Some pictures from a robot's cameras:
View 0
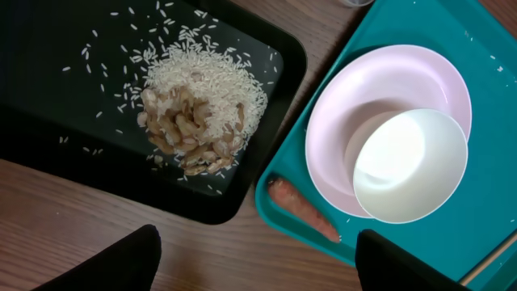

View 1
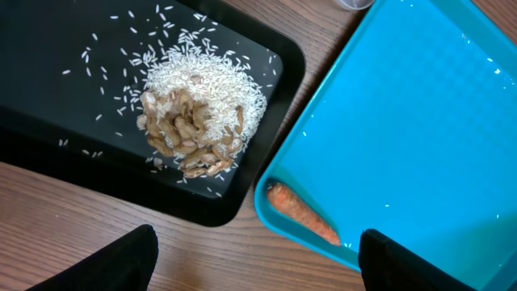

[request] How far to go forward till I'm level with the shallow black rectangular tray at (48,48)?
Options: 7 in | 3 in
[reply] 7 in
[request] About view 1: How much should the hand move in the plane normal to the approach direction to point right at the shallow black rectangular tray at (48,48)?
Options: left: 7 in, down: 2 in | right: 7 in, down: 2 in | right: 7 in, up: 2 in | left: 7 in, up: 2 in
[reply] left: 7 in, up: 2 in
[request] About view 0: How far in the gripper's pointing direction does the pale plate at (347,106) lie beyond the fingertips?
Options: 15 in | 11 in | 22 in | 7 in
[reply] 7 in
